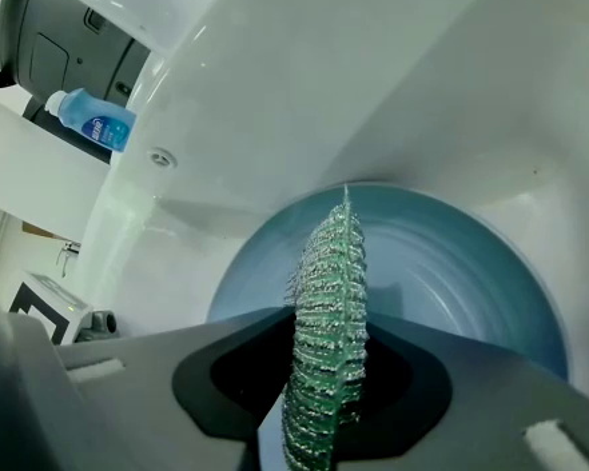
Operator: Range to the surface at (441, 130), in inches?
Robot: About 2.8in
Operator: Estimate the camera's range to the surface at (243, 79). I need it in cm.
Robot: About 7.6cm
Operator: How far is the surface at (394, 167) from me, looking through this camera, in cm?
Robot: About 10.3cm
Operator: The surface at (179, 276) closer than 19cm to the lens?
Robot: No
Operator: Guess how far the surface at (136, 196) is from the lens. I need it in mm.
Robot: About 230mm
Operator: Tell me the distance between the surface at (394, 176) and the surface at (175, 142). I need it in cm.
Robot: About 15.2cm
